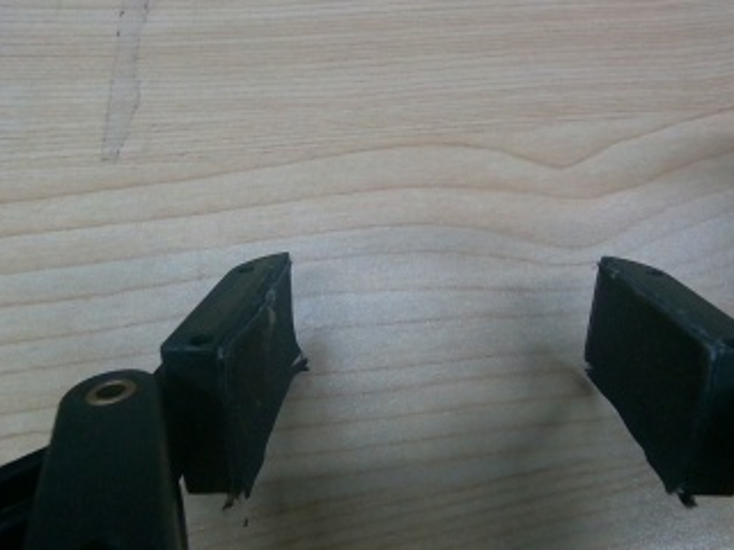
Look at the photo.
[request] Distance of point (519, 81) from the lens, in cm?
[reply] 14.5
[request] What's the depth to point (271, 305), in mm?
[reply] 84
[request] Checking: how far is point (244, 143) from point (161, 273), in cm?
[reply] 4.3
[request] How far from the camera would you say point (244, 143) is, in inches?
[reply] 5.5
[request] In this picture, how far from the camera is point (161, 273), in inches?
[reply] 4.8
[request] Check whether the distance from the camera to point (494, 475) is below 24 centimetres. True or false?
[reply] True.
